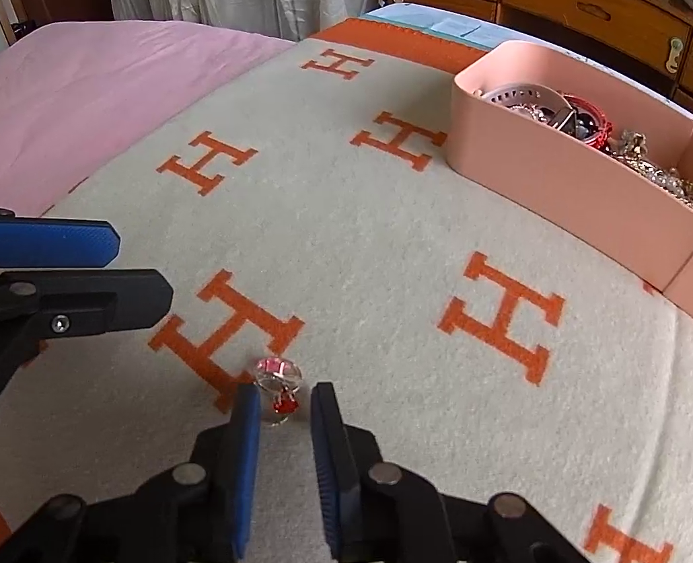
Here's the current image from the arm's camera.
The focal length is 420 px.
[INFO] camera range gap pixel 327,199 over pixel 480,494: 80 millimetres
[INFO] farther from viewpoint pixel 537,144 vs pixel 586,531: pixel 537,144
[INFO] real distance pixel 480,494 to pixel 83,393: 147 millimetres
